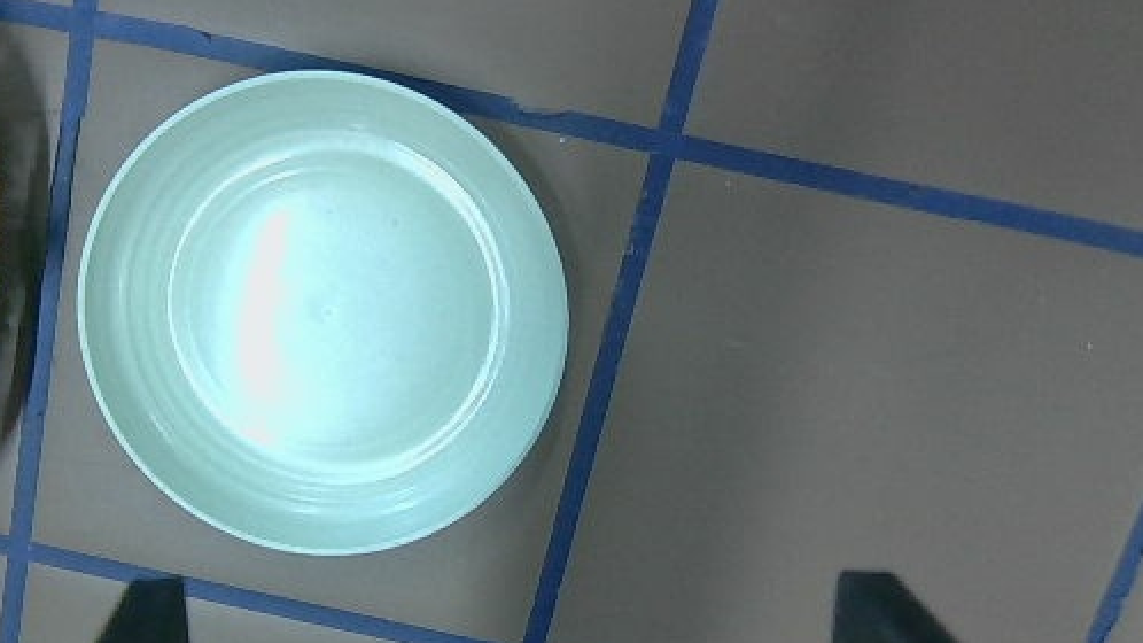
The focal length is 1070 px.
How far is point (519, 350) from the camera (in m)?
0.436
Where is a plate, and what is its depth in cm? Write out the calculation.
Position in the image: (324, 285)
Edges: (79, 313), (565, 313)
Span in pixels = 565 - 79 = 486 px
Physical span ≈ 19.5 cm
Distance = focal length × physical span / span in pixels = 1070 × 19.5 / 486 = 42.9 cm
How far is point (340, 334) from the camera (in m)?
0.447
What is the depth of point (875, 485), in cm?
45.5
